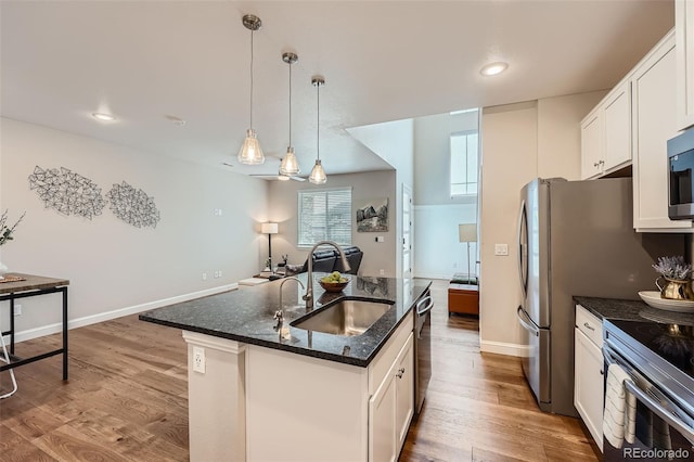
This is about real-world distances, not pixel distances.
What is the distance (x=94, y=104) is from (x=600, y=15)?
4226mm

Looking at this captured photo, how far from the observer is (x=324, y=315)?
5.83 ft

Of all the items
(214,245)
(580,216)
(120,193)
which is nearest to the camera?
(580,216)

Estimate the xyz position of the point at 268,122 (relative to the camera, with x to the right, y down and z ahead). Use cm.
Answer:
(-94, -130, 348)

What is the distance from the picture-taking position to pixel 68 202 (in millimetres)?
3789

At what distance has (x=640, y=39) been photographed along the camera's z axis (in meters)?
1.95

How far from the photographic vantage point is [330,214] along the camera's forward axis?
693 cm

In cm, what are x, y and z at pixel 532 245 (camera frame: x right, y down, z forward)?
(144, 11, 226)

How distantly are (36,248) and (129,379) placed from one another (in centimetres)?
232

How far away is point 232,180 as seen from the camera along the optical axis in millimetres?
6391

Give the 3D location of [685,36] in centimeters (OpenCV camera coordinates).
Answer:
(154, -88, 133)

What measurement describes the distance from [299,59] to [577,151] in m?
2.64

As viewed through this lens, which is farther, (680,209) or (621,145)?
(621,145)

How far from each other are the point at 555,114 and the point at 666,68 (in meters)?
1.33

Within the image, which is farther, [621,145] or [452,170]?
[452,170]

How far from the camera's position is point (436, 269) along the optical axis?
796 cm

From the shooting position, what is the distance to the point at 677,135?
4.77 ft

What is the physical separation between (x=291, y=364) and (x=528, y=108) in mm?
3229

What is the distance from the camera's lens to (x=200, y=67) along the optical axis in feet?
7.58

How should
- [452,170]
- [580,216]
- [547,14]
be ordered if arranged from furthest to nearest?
[452,170]
[580,216]
[547,14]

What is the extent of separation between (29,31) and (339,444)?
9.87 ft

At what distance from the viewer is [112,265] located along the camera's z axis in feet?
13.9

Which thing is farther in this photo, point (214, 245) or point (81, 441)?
point (214, 245)
